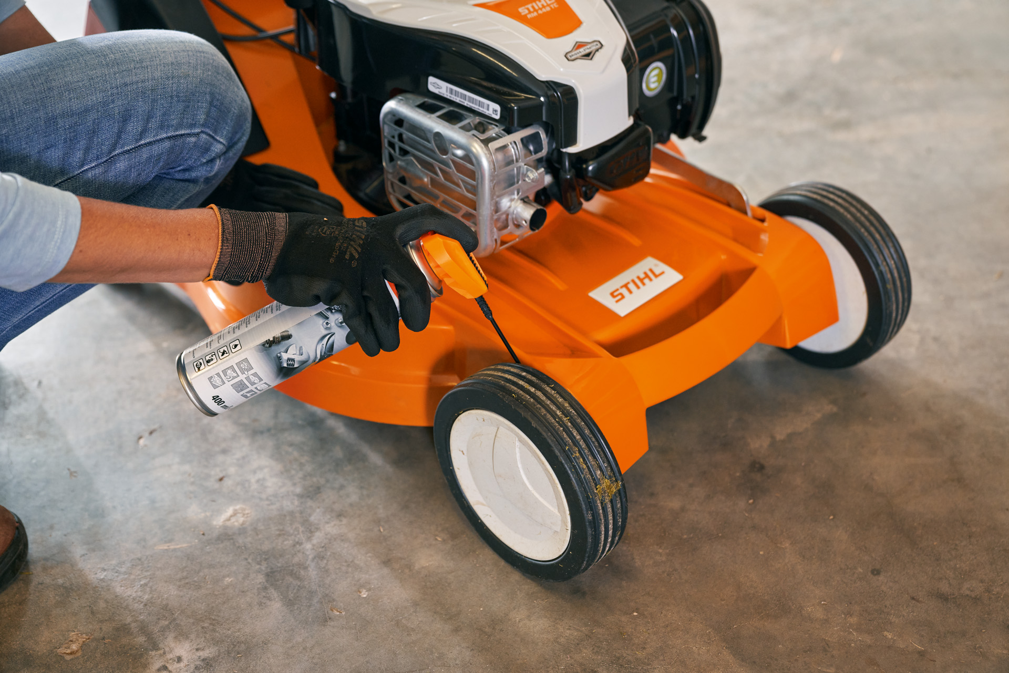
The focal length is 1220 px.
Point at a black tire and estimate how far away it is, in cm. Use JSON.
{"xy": [555, 448], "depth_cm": 92.6}
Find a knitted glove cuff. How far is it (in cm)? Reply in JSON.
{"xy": [247, 244], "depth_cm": 87.8}
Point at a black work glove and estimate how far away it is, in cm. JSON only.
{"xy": [362, 270], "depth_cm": 89.0}
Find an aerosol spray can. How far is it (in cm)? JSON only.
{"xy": [300, 334], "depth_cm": 95.7}
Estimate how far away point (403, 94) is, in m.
1.054
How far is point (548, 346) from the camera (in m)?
1.031
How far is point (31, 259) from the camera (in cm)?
79.3
